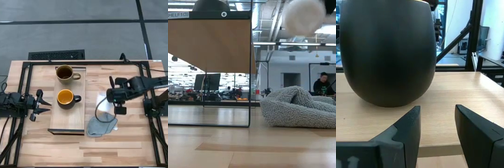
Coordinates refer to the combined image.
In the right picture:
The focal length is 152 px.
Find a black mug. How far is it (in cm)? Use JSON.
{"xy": [388, 52], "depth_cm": 13.6}
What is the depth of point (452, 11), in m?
3.785
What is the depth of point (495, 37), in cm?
425.0
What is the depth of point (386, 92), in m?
0.154
